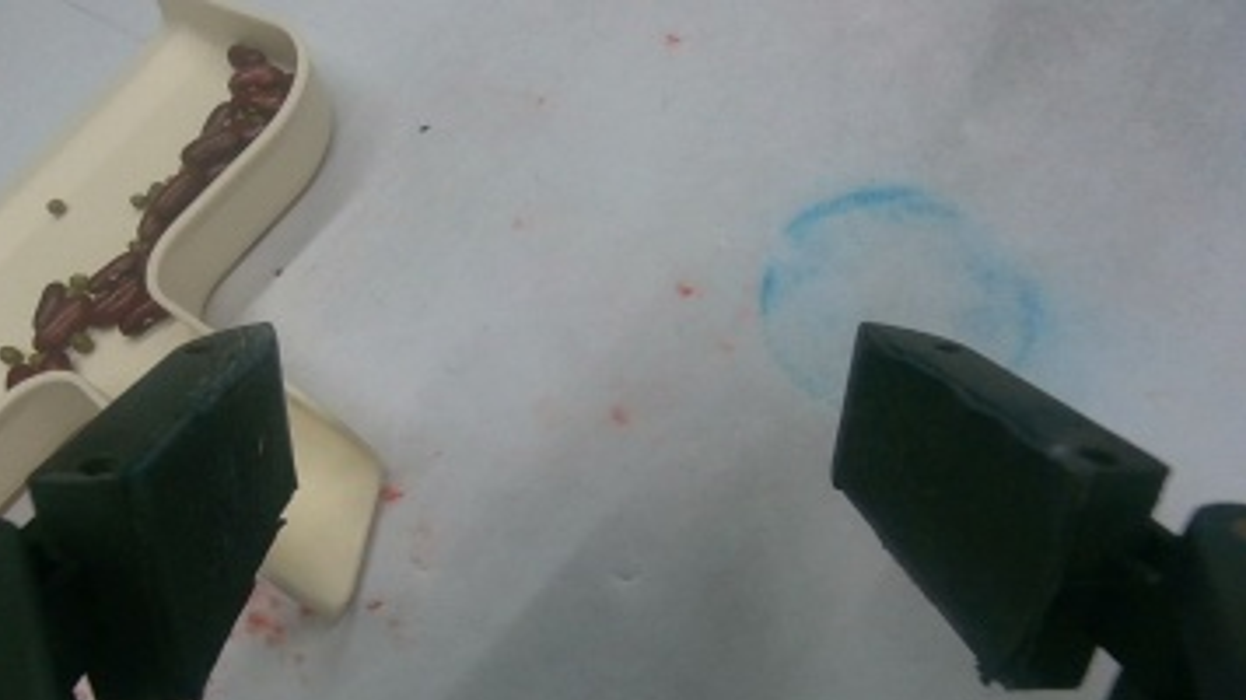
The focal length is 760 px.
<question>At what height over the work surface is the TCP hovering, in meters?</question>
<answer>I'd estimate 0.034 m.</answer>
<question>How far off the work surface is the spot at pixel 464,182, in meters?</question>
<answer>It's 0.000 m up.</answer>
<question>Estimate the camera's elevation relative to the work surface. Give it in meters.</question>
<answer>It's 0.126 m up.</answer>
